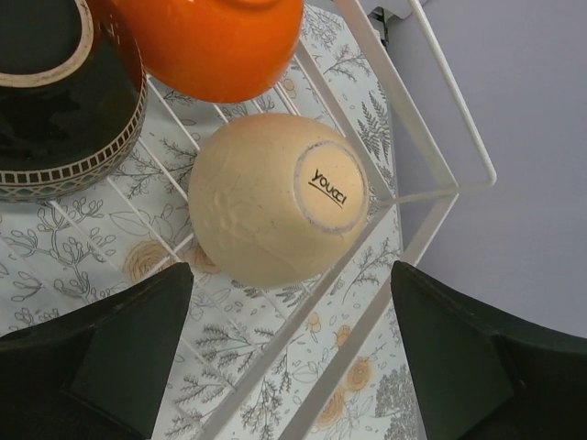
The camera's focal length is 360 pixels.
Input: distance from fingertips to the patterned bowl at (74,84)? Roughly is fine.
Output: ~105mm
